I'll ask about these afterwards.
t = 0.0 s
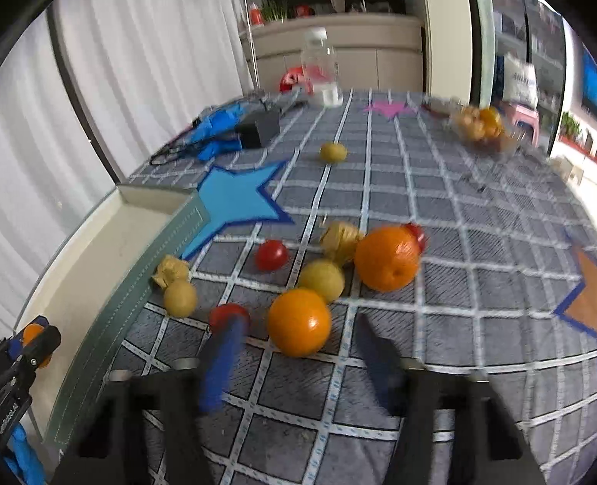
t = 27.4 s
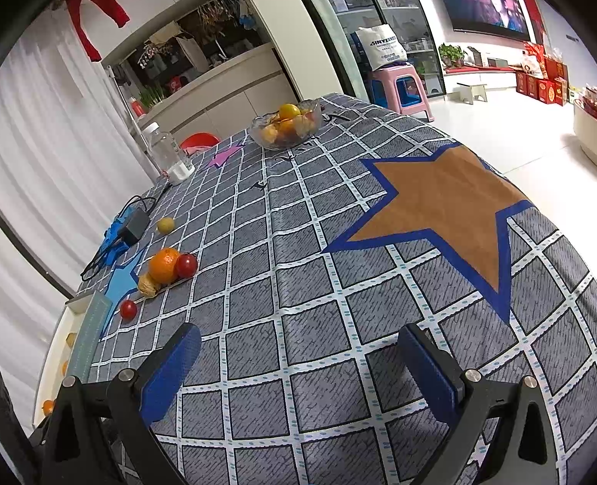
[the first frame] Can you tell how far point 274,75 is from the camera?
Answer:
The picture puts point 274,75 at a depth of 124.1 centimetres.
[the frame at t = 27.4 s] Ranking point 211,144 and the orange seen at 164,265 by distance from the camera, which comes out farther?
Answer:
Comparing point 211,144 with the orange seen at 164,265, the object at greater depth is point 211,144.
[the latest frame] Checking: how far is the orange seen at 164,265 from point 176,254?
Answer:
The 3D distance between the orange seen at 164,265 and point 176,254 comes to 1.7 centimetres.
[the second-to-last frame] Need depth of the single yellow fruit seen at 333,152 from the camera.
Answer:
The single yellow fruit seen at 333,152 is at a depth of 23.4 centimetres.
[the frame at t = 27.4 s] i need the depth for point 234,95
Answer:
From where the picture was taken, point 234,95 is about 127.9 centimetres away.
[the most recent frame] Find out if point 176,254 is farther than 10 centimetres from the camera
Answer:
yes
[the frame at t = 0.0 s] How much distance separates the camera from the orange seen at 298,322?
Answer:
Along the camera's viewing axis, the orange seen at 298,322 is 10.4 centimetres out.
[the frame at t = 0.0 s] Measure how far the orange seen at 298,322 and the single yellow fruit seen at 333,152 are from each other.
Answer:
The real-world distance between the orange seen at 298,322 and the single yellow fruit seen at 333,152 is approximately 18.8 centimetres.
